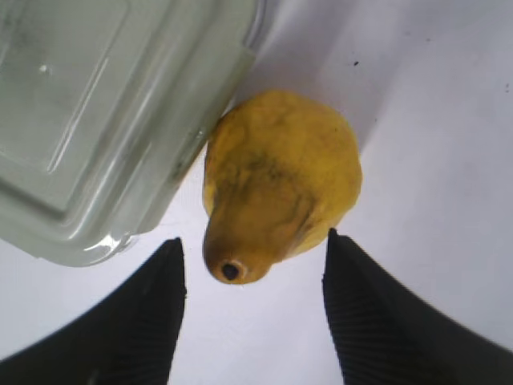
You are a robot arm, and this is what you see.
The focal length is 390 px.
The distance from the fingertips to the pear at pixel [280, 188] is 0.029 m.
